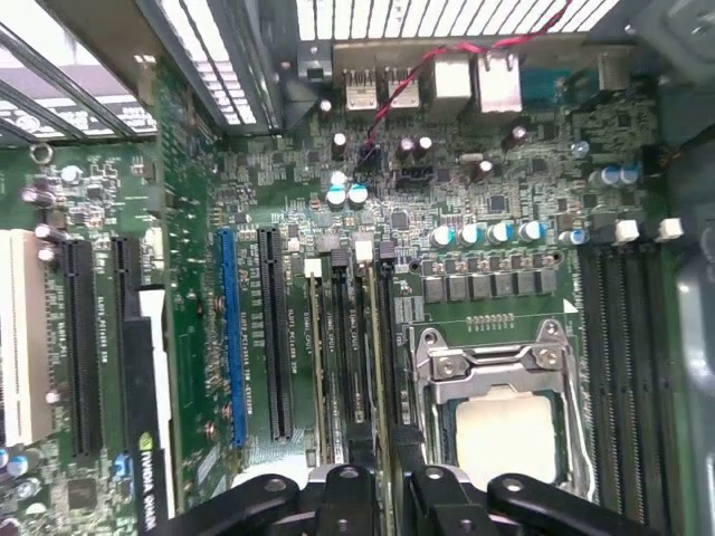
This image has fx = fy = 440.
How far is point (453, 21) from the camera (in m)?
0.156
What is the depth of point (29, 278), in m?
0.178
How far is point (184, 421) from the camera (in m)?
0.126
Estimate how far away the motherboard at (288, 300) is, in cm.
19.1
